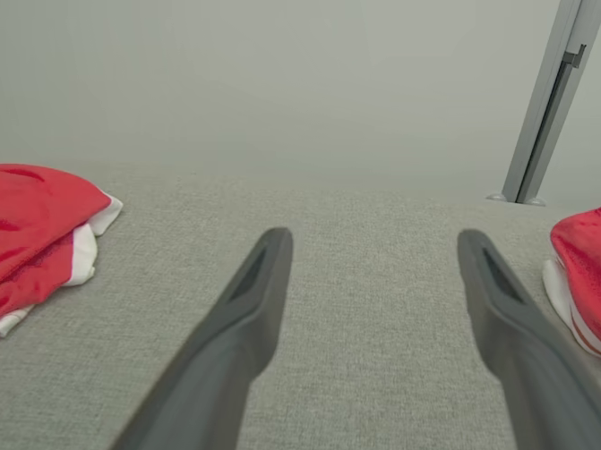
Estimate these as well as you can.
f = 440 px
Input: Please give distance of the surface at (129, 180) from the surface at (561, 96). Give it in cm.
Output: 61.5
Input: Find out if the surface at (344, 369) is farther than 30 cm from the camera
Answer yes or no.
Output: No.
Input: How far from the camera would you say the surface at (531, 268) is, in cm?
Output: 30.9
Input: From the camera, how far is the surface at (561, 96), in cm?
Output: 62.6
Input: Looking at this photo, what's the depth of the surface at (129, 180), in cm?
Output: 43.6
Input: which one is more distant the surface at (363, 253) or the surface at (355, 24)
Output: surface at (355, 24)
